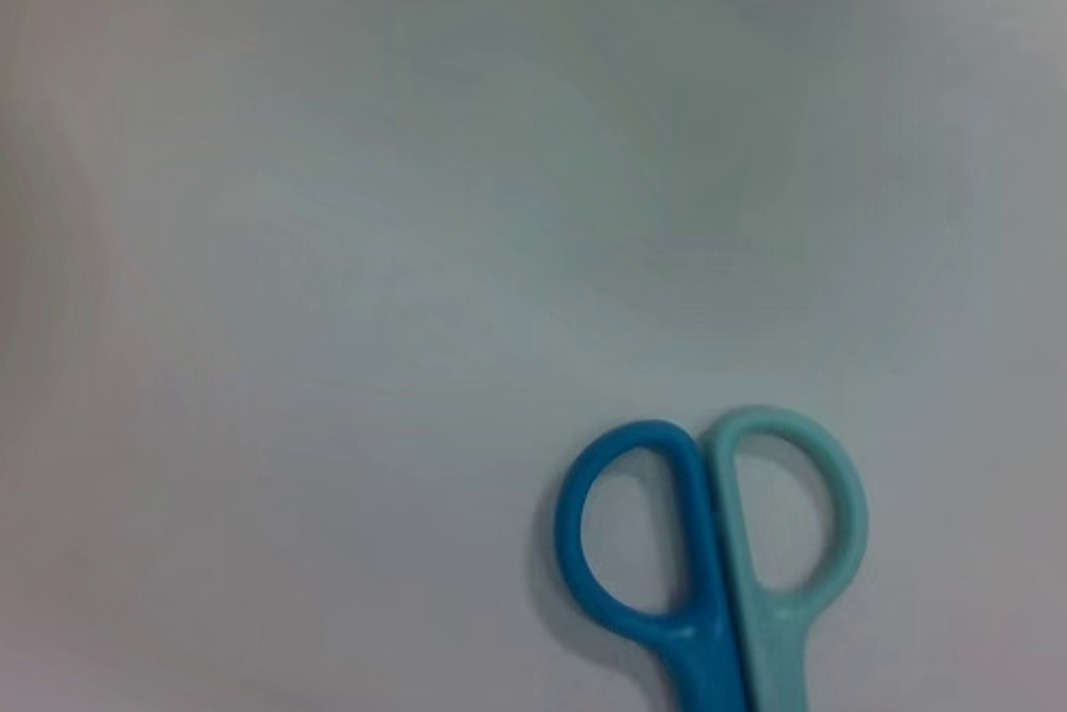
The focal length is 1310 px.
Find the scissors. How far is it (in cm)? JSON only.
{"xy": [732, 648], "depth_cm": 21.1}
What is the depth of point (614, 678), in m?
0.214
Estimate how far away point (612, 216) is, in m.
0.232
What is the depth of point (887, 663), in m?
0.221
